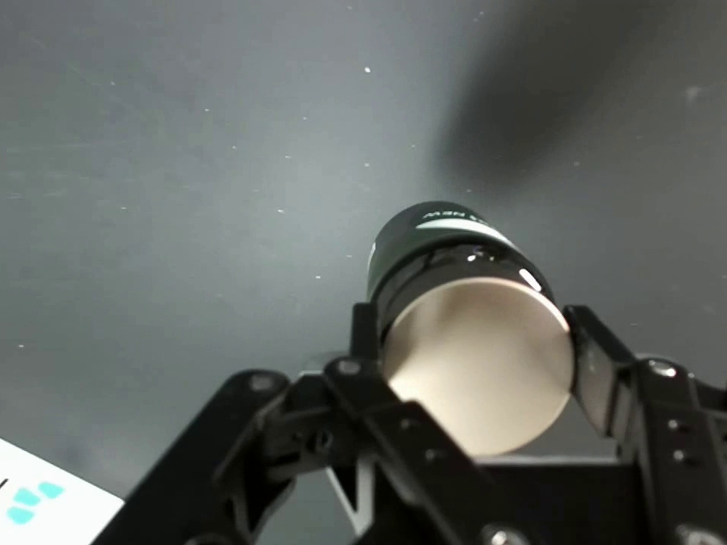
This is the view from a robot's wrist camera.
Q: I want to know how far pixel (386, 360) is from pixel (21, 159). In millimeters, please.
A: About 377 millimetres
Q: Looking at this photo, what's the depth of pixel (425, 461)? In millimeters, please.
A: About 86 millimetres
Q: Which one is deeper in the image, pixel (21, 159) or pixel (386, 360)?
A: Pixel (21, 159)
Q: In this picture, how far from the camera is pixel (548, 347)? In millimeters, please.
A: About 157 millimetres
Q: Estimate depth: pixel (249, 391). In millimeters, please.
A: About 112 millimetres
